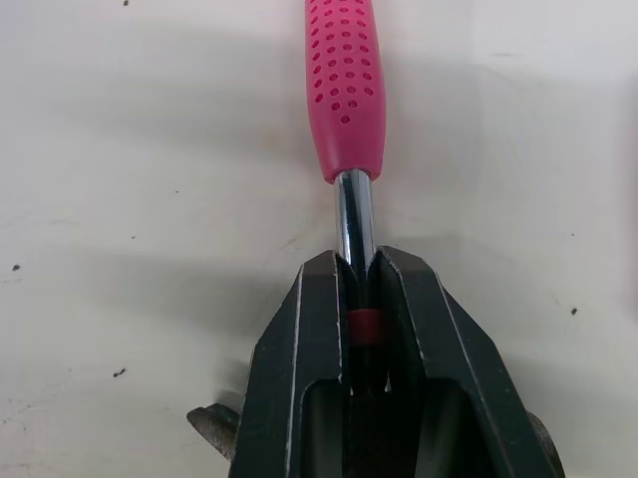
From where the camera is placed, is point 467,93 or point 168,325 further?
point 467,93

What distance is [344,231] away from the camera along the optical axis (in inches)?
3.76

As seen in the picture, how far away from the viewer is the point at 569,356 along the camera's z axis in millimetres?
94

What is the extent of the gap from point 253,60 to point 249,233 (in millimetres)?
61

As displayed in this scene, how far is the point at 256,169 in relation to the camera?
0.113 metres

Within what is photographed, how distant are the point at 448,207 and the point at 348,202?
30 millimetres

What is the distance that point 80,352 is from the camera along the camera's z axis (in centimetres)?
9.7

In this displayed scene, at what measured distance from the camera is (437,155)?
0.372 ft

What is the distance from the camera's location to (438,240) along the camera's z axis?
0.341 ft

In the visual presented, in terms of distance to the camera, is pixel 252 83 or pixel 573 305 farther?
pixel 252 83

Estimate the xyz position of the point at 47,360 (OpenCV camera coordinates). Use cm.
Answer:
(-6.9, 3.2, 9.7)

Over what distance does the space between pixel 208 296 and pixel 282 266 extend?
21 millimetres

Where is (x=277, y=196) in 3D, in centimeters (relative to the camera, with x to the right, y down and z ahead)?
(-1.2, -1.1, 11.0)

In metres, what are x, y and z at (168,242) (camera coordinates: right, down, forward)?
(-0.042, 0.002, 0.107)

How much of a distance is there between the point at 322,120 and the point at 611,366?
0.094 meters

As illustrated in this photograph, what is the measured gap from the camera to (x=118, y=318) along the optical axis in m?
0.100

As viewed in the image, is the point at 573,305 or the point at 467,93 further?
the point at 467,93

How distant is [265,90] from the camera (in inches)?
4.85

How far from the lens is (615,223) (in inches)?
4.21

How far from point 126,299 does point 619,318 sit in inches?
4.99

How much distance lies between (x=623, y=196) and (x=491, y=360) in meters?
0.082
